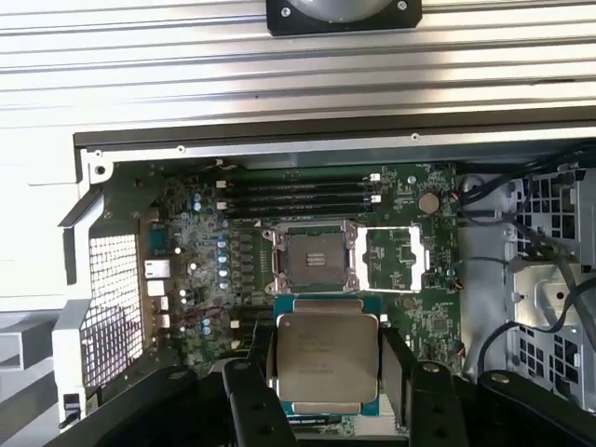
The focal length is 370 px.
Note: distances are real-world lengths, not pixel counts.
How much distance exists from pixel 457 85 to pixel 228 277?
1.012ft

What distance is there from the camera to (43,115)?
1.280 feet

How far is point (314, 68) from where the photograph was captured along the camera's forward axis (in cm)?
38.4

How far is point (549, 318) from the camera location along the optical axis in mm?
286

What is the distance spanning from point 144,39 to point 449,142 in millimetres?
339

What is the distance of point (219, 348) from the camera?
373mm

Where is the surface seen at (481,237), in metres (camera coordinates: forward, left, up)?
(0.382, -0.191, -0.009)

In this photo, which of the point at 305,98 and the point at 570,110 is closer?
the point at 570,110

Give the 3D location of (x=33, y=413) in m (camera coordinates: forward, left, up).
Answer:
(0.345, 0.251, -0.175)

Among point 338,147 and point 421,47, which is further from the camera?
point 421,47

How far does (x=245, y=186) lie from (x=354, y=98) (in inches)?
5.80

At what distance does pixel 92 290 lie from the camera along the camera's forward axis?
0.787 ft

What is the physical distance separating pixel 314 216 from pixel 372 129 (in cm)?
16.2

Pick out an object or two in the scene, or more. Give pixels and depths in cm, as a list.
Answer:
- flat square silvery-topped cpu (327,361): 15.5 cm

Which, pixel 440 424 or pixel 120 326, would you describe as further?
pixel 120 326

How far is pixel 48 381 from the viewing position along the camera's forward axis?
37.1 cm

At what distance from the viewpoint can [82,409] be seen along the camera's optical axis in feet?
0.744

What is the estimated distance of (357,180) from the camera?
36.1cm
